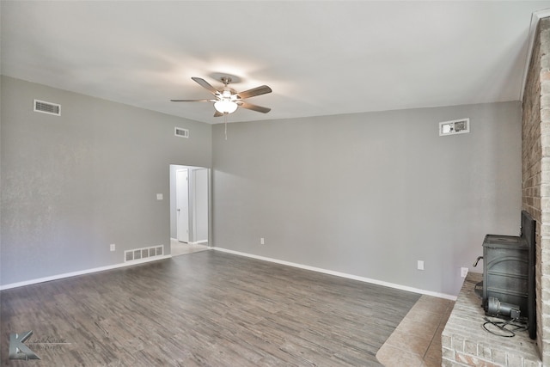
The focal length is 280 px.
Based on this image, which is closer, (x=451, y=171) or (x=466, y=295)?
(x=466, y=295)

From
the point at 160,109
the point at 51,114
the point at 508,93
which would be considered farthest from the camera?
the point at 160,109

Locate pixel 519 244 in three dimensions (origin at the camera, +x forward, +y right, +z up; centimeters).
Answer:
(245, 211, -53)

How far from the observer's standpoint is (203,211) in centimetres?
709

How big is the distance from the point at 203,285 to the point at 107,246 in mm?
1969

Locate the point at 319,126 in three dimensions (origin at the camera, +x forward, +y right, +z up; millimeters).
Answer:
(4973, 777, 995)

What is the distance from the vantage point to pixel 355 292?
3.96m

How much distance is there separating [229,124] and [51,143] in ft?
10.3

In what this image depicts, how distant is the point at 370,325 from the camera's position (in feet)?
9.91

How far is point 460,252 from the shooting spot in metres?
3.76

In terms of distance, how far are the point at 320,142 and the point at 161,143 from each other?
311 centimetres

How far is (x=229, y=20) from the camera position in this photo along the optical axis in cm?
221

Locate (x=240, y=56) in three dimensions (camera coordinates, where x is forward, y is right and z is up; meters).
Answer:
(2.81, -0.35, 1.26)

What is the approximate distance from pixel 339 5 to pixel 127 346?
3297mm

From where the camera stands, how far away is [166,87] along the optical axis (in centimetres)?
387

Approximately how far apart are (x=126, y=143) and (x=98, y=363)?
3.72 m

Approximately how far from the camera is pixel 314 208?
5.02 m

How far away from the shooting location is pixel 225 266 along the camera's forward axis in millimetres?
5172

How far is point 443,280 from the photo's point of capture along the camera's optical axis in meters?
3.83

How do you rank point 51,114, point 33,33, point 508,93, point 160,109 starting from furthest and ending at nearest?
point 160,109 > point 51,114 > point 508,93 > point 33,33

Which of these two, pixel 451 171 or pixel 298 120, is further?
pixel 298 120

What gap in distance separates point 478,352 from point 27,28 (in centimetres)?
445
